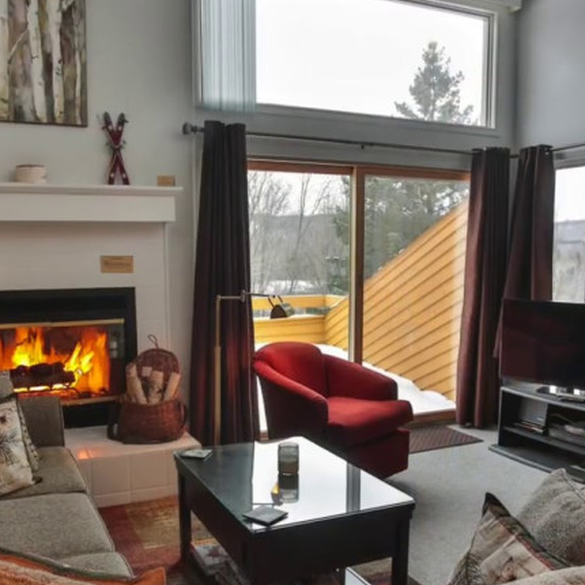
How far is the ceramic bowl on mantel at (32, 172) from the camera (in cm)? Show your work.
Endpoints: (14, 173), (47, 174)
Physical span ≈ 17.9 cm
Apparent span = √((47 − 14)² + (174 − 173)²) = 33 px
Focal length ≈ 630 px
Distance = focal length × physical span / apparent span = 630 × 17.9 / 33 = 341.7 cm
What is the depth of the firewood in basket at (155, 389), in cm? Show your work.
Endpoints: (157, 370), (153, 404)
Physical span ≈ 19.0 cm
Apparent span = √((157 − 153)² + (404 − 370)²) = 34 px
Distance = focal length × physical span / apparent span = 630 × 19.0 / 34 = 352.1 cm
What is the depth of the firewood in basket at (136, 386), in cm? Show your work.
Endpoints: (129, 363), (140, 404)
Physical span ≈ 22.9 cm
Apparent span = √((140 − 129)² + (404 − 363)²) = 42 px
Distance = focal length × physical span / apparent span = 630 × 22.9 / 42 = 343.5 cm
